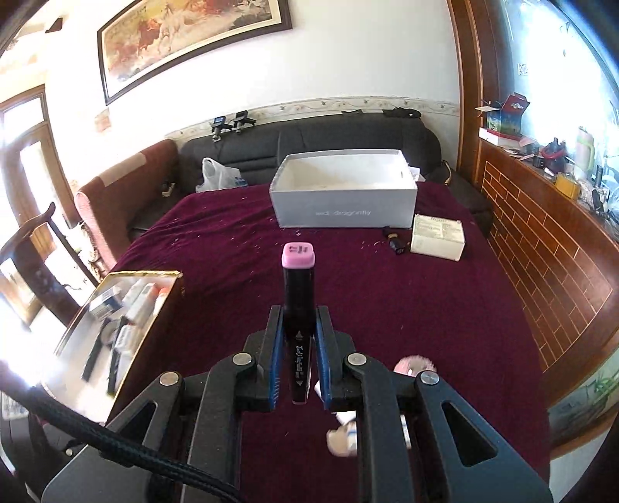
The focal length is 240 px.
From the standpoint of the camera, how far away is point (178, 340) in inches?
12.61

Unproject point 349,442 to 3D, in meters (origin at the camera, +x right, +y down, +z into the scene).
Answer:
(0.051, 0.182, 0.176)

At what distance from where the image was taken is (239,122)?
143.7cm

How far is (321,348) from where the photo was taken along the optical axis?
85 mm

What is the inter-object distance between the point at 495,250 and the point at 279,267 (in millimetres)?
1101

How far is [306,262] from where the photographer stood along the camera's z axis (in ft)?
0.316

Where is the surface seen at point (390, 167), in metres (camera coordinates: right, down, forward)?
(0.232, -0.217, 0.534)

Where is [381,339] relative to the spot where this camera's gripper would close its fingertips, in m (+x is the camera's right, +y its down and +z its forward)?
(0.109, 0.075, 0.156)

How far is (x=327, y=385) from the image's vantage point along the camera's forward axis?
0.069 metres

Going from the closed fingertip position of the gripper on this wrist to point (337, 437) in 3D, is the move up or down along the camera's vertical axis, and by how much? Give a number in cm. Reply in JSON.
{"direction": "down", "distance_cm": 14.6}

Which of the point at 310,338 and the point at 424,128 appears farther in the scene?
the point at 424,128

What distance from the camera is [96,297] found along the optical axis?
0.375 metres

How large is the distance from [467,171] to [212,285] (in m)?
1.626

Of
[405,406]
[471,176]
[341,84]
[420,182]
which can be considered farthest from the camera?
[341,84]

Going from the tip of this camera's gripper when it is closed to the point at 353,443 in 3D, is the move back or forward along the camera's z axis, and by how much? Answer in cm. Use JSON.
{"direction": "forward", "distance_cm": 4.4}

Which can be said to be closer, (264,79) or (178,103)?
(264,79)

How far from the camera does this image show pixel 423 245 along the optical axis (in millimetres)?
388

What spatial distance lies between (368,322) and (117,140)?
2636 millimetres

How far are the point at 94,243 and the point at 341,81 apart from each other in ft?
6.451

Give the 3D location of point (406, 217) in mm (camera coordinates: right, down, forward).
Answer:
(217, -74, 439)

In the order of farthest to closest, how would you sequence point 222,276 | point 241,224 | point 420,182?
point 420,182 → point 241,224 → point 222,276

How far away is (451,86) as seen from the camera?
1.101 m

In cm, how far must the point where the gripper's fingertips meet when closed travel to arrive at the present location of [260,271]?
30.3

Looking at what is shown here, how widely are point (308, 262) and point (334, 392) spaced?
0.051 meters

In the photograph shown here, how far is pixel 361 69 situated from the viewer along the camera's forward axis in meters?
1.197

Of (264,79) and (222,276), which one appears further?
(264,79)

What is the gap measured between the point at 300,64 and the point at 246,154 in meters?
0.750
